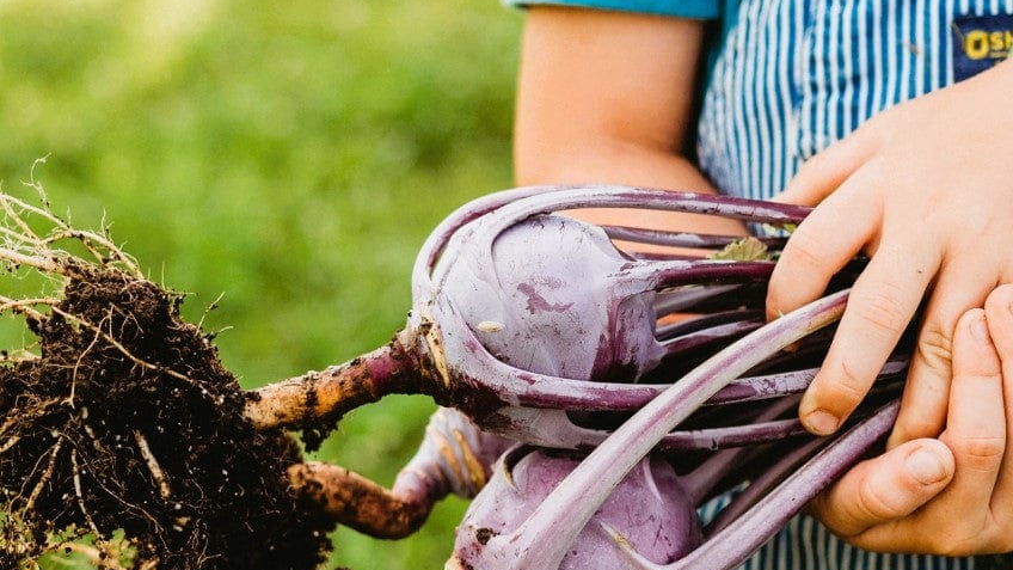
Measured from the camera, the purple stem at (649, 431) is 52.6 cm away.
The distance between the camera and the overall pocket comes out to 58.6 cm.
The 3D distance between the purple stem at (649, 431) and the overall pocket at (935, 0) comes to 15.8 cm.
